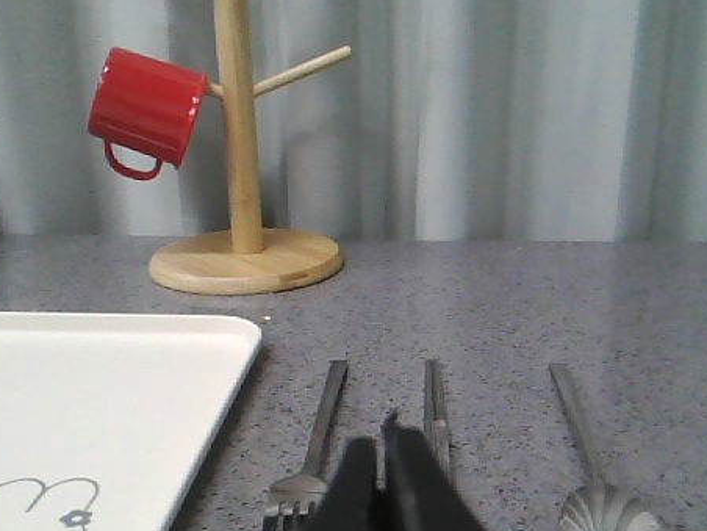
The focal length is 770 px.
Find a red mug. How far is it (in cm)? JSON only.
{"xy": [146, 105], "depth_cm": 52.4}
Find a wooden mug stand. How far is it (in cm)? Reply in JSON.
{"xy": [246, 259], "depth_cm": 59.0}
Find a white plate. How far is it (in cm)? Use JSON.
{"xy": [44, 439], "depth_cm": 35.6}
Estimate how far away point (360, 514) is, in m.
0.088
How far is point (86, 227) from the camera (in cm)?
72.5
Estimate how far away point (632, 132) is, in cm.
64.3
